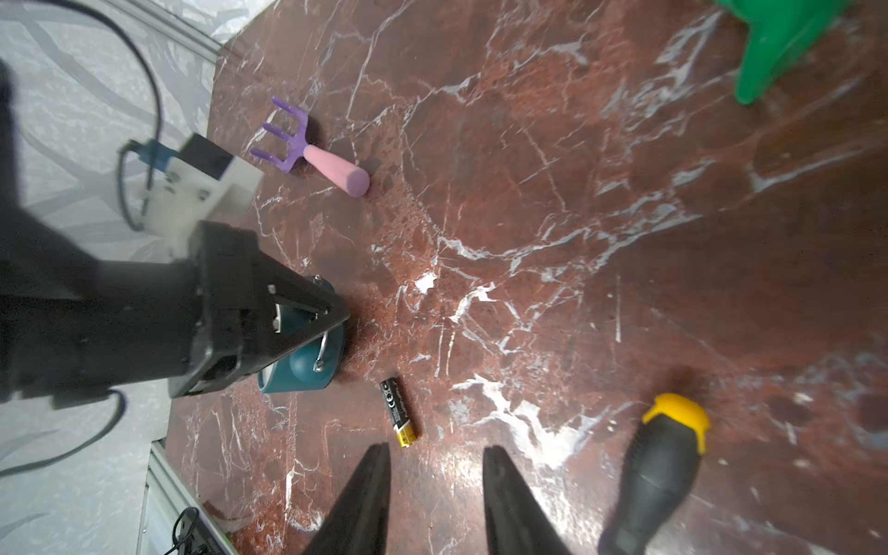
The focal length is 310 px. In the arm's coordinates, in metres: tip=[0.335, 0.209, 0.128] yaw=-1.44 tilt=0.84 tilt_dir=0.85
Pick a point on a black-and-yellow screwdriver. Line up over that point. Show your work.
Black-and-yellow screwdriver: pixel (658, 471)
Where the gripper would land: (550, 391)
Offset right in the image ≈ 0.052 m
Offset up in the image ≈ -0.023 m
Image right, in the arm's axes = (cos(yaw), sin(yaw)) = (cos(-1.44), sin(-1.44)) = (0.130, -0.991)
Image up, in the arm's axes = (-sin(yaw), cos(yaw)) = (0.991, 0.130)
Move = offset right × image right + offset up × image up = 0.052 × (0.130, -0.991) + (-0.023) × (0.991, 0.130) = (-0.016, -0.055) m
New position = tip + move = (0.335, 0.209) + (-0.016, -0.055) = (0.319, 0.154) m
Length of the move = √((-0.016)² + (-0.055)²) = 0.057 m
Lined up before the move (within 0.02 m)? 0.057 ≥ 0.02, so no
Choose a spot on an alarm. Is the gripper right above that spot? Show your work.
Alarm: pixel (308, 370)
Where the gripper would land: (550, 391)
Offset right in the image ≈ -0.187 m
Offset up in the image ≈ 0.000 m
Image right, in the arm's axes = (cos(yaw), sin(yaw)) = (cos(-1.44), sin(-1.44)) = (0.130, -0.991)
Image up, in the arm's axes = (-sin(yaw), cos(yaw)) = (0.991, 0.130)
Move = offset right × image right + offset up × image up = -0.187 × (0.130, -0.991) + 0.000 × (0.991, 0.130) = (-0.024, 0.185) m
New position = tip + move = (0.335, 0.209) + (-0.024, 0.185) = (0.311, 0.394) m
Length of the move = √((-0.024)² + 0.185²) = 0.187 m
Lined up (within 0.02 m)? 0.187 ≥ 0.02, so no
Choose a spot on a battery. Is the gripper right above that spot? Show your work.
Battery: pixel (398, 413)
Where the gripper would land: (550, 391)
Offset right in the image ≈ -0.115 m
Offset up in the image ≈ -0.027 m
Image right, in the arm's axes = (cos(yaw), sin(yaw)) = (cos(-1.44), sin(-1.44)) = (0.130, -0.991)
Image up, in the arm's axes = (-sin(yaw), cos(yaw)) = (0.991, 0.130)
Move = offset right × image right + offset up × image up = -0.115 × (0.130, -0.991) + (-0.027) × (0.991, 0.130) = (-0.042, 0.110) m
New position = tip + move = (0.335, 0.209) + (-0.042, 0.110) = (0.293, 0.319) m
Length of the move = √((-0.042)² + 0.110²) = 0.118 m
Lined up (within 0.02 m)? 0.118 ≥ 0.02, so no
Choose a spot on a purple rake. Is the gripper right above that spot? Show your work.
Purple rake: pixel (312, 158)
Where the gripper would land: (550, 391)
Offset right in the image ≈ -0.232 m
Offset up in the image ≈ 0.199 m
Image right, in the arm's axes = (cos(yaw), sin(yaw)) = (cos(-1.44), sin(-1.44)) = (0.130, -0.991)
Image up, in the arm's axes = (-sin(yaw), cos(yaw)) = (0.991, 0.130)
Move = offset right × image right + offset up × image up = -0.232 × (0.130, -0.991) + 0.199 × (0.991, 0.130) = (0.167, 0.256) m
New position = tip + move = (0.335, 0.209) + (0.167, 0.256) = (0.502, 0.465) m
Length of the move = √(0.167² + 0.256²) = 0.306 m
Lined up (within 0.02 m)? 0.306 ≥ 0.02, so no
